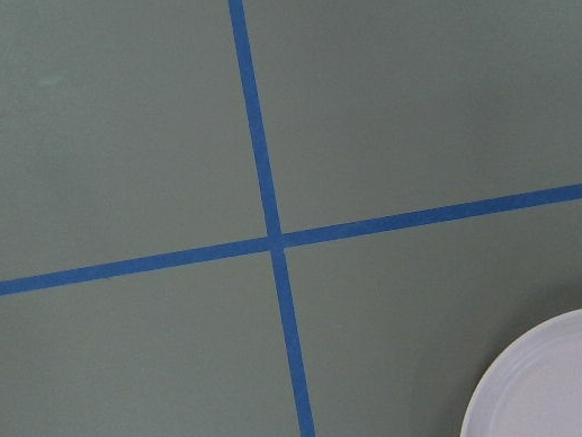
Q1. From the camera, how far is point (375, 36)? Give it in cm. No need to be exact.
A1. 37

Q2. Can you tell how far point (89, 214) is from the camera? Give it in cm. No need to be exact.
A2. 38

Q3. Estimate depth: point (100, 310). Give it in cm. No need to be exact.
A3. 38

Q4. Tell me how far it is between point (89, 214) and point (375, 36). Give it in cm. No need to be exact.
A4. 24

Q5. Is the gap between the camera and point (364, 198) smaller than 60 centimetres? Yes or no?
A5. Yes

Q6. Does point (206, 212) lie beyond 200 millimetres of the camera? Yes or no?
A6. Yes

